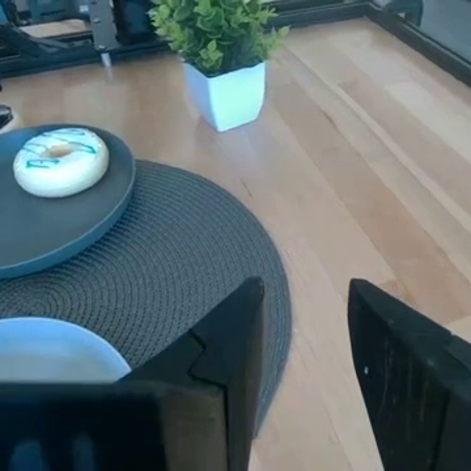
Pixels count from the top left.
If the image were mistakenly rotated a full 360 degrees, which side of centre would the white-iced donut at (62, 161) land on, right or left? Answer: left
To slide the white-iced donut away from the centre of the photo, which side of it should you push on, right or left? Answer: right
